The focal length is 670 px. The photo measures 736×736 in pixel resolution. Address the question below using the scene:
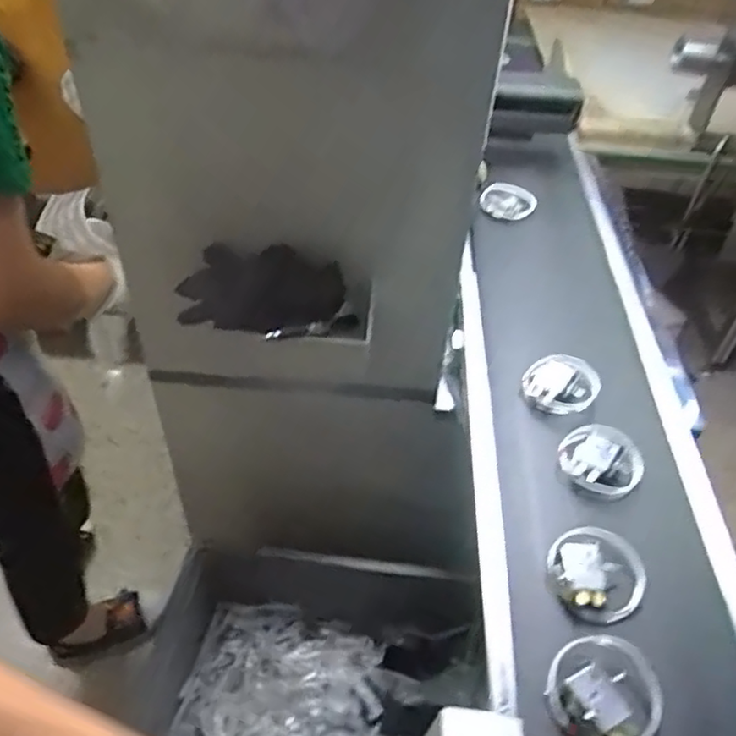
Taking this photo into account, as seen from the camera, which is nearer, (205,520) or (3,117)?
(3,117)

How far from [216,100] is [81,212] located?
29.28 inches

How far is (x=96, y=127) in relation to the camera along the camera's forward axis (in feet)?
2.137

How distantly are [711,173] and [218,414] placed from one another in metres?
1.211

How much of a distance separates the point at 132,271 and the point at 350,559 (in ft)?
1.534

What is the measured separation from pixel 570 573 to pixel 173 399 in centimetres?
53.7

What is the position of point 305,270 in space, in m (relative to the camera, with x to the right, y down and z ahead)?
(-0.064, -0.101, 0.688)

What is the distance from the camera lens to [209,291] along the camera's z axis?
2.200 feet

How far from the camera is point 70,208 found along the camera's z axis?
1166mm

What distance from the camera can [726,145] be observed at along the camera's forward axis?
145.2cm

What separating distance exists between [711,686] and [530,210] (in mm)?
705

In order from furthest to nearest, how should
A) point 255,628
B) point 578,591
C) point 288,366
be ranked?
point 255,628 > point 288,366 > point 578,591

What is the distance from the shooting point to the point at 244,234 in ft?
2.257

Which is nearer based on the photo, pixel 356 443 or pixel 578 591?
pixel 578 591

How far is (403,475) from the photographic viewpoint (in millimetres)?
889

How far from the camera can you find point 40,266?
658mm

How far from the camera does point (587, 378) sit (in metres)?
0.764

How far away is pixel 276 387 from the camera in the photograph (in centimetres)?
85.7

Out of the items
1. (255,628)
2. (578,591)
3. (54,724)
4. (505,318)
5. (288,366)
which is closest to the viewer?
(54,724)

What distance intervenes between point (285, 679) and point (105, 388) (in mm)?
1265

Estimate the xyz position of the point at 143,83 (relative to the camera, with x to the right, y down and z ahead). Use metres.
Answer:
(-0.198, -0.251, 0.588)

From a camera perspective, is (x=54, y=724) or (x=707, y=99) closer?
(x=54, y=724)

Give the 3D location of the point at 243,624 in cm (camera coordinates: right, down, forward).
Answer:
(-17.7, 36.4, 94.3)
